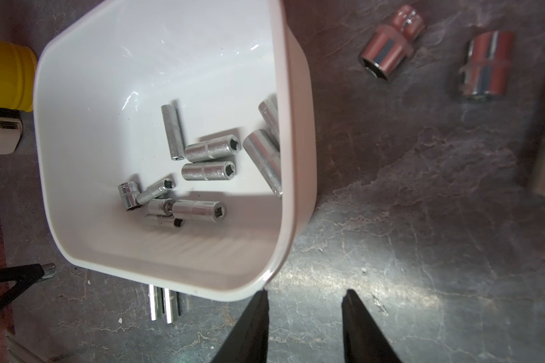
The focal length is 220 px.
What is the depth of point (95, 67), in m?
0.190
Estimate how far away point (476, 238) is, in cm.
11.9
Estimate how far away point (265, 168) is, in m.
0.150
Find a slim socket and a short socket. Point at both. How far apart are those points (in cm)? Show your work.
Slim socket: pixel (207, 170), depth ~ 18.1 cm
Short socket: pixel (128, 188), depth ~ 22.8 cm
Difference in the image plane ~ 10.6 cm
Depth difference = 22.8 - 18.1 = 4.7 cm
Straight-line distance = sqrt(difference in the image plane**2 + depth difference**2) = sqrt(10.6**2 + 4.7**2) = 11.6 cm
